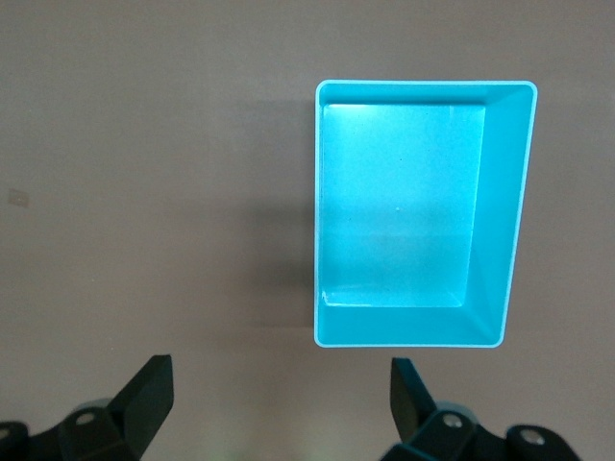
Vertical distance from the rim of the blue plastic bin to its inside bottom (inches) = 3.8 inches
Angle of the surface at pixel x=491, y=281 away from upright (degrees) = 3°
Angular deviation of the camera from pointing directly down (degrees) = 13°
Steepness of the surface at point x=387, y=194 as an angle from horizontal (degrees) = 0°
